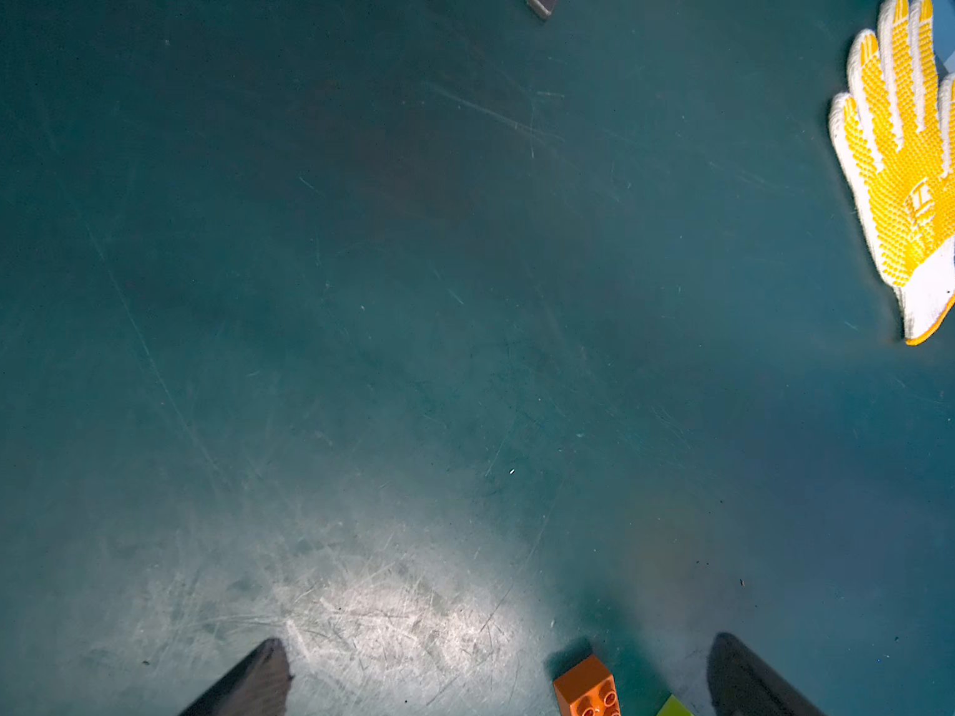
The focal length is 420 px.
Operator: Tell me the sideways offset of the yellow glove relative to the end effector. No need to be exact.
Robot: 27cm right
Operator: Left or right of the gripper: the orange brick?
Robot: Right
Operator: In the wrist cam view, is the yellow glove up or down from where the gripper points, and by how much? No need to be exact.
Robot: 11cm up
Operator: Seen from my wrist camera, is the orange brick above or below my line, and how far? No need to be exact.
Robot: 17cm down
